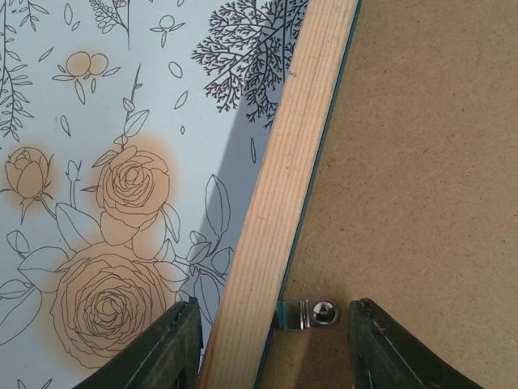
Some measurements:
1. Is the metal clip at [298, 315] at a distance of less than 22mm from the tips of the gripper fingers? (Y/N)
Y
